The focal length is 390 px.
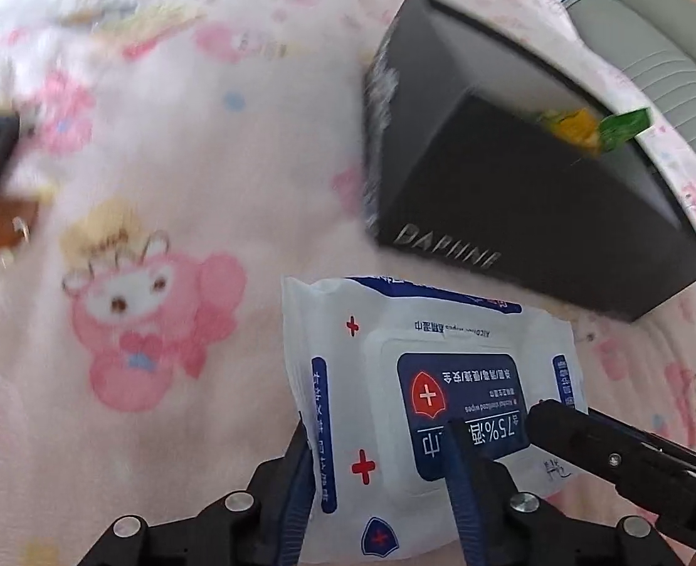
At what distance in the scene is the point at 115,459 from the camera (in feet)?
0.349

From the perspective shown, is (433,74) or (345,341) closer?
(345,341)

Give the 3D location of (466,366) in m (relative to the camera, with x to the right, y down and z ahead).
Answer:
(0.045, 0.032, 0.141)

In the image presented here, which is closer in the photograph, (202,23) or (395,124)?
(395,124)

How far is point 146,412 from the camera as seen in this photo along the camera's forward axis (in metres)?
0.121

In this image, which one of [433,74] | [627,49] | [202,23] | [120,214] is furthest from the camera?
[627,49]

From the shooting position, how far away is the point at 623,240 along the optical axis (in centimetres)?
21.6

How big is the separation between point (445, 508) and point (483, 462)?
35 millimetres

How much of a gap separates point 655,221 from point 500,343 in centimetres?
16.4

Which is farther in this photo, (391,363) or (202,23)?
(202,23)

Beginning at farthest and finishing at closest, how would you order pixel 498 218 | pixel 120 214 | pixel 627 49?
pixel 627 49 > pixel 498 218 > pixel 120 214

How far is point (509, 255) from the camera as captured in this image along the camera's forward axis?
235mm

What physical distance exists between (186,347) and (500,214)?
0.176 meters

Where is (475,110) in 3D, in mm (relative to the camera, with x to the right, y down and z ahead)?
(55, -79, 155)

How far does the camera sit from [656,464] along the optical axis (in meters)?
0.079

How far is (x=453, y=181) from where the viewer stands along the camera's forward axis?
18.9 cm

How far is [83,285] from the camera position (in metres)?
0.133

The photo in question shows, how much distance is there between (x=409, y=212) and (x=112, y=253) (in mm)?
153

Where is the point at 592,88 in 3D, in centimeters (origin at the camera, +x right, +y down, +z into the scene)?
(43.4, -37.7, 54.1)

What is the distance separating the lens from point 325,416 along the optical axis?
10.7 cm

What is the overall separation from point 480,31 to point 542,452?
371mm

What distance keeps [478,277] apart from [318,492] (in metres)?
0.188

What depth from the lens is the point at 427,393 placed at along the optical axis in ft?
0.415
